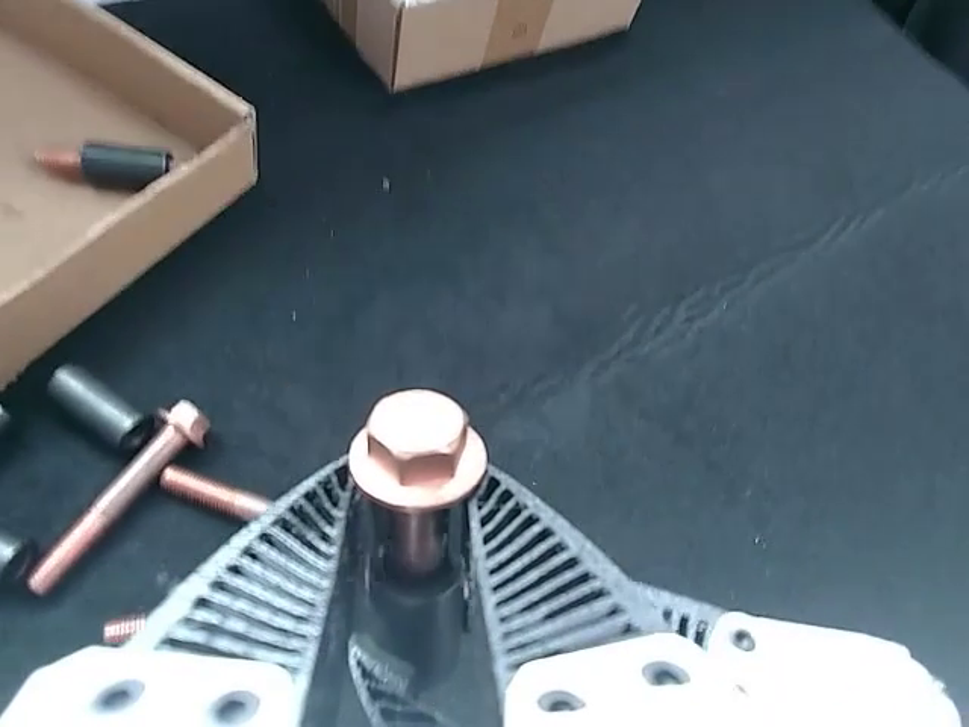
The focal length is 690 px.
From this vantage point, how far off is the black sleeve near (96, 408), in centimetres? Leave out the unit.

23.4

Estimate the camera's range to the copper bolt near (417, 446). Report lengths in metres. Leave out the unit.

0.109

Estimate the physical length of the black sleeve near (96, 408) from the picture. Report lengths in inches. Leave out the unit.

1.5

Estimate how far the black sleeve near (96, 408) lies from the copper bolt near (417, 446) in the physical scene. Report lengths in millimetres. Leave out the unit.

172

